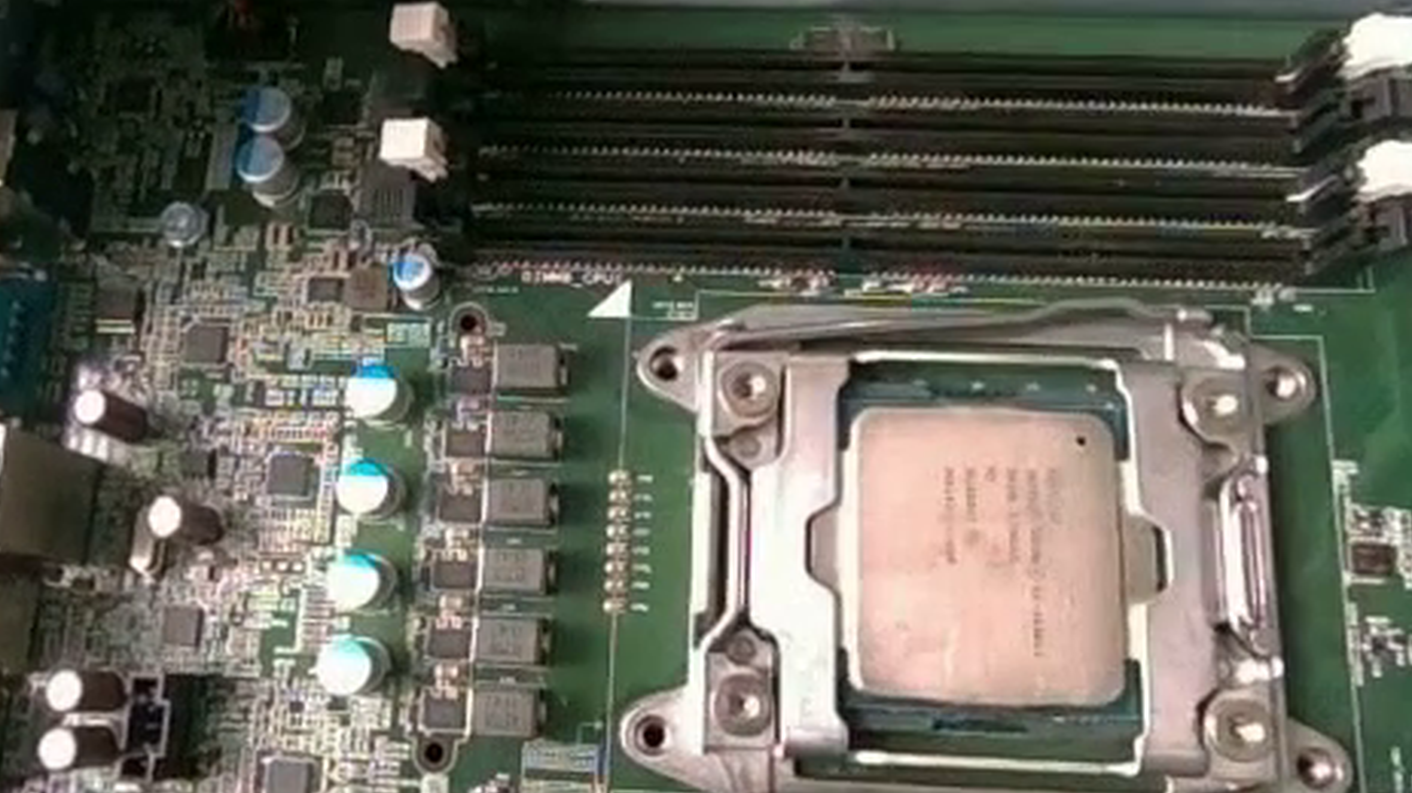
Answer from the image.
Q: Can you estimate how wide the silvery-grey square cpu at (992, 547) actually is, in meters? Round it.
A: Something like 0.04 meters.
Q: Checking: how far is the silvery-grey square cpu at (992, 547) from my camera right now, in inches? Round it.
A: Around 7 inches.
